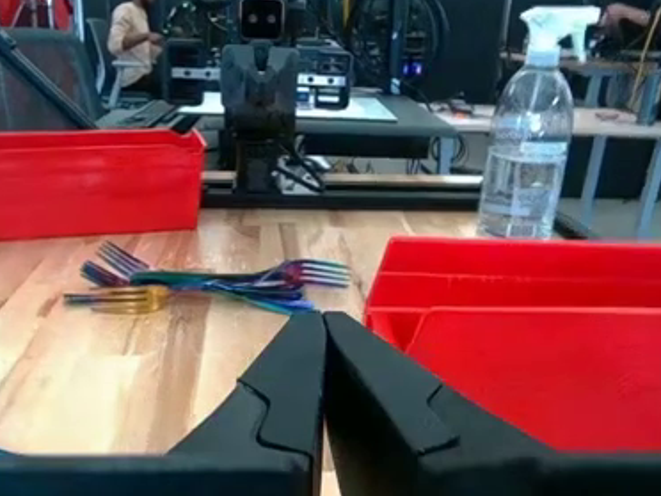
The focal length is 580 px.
**How far back from the lens is the surface at x=423, y=431?**
2.5in

**I'm checking: the surface at x=191, y=331 further than 41in from the camera? (Y/N)**
N

**Give me the direct distance from the surface at x=191, y=331 to the surface at x=260, y=255.**
6.8in

**How far back from the lens is the surface at x=469, y=84?**
180.2in

**Would the surface at x=624, y=155 be more than 90in from the camera in this shot? (Y/N)**
Y

